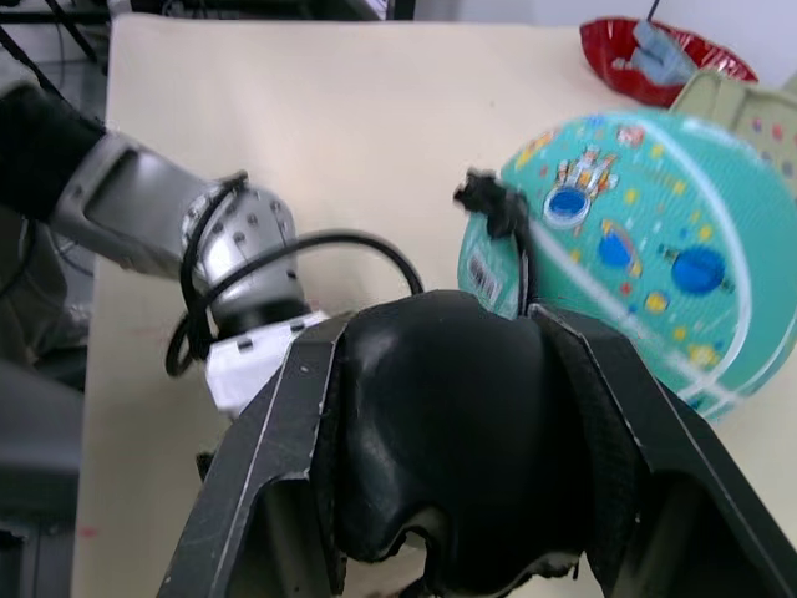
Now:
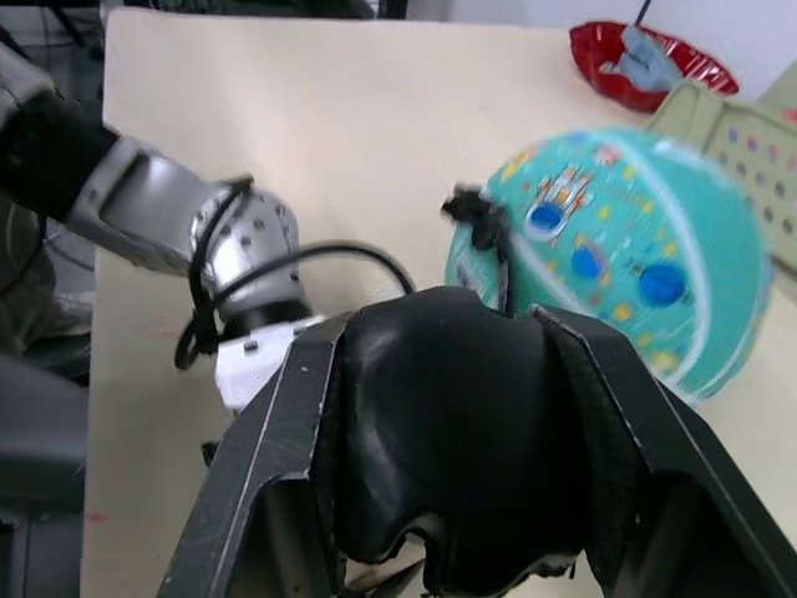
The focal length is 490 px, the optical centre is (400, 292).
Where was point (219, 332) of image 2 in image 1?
[213, 334]
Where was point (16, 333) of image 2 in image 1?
[28, 343]
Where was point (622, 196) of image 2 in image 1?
[650, 177]
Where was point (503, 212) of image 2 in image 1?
[520, 199]
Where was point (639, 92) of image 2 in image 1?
[654, 87]
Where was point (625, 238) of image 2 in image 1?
[656, 222]
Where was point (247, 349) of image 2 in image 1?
[241, 347]
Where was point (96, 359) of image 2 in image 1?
[92, 364]
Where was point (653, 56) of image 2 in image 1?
[667, 51]
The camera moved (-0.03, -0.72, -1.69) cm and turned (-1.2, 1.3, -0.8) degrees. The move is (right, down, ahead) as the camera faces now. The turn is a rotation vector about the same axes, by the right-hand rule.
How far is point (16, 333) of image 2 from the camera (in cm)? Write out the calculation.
Same point in image 1: (28, 343)
Lens distortion: too large to triangulate
Estimated depth ≈ 98.3 cm
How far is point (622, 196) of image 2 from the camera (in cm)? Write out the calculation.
Same point in image 1: (650, 177)
Lens distortion: small
Corrected for the turn = (650, 177) rotated by (1.2, -1.3, 0.8) degrees = (639, 171)
Disparity in y = 171 - 196 = -25 px
Pixels from centre = 171 - 292 = -121 px
Depth = (focal length * move down - pixels from centre * move ahead) / disparity = (490 * (-0.72) - (-121) * (-1.69)) / (-25) = (-352.8 - 204.49) / (-25) = -557.29 / (-25) = 22.3 cm
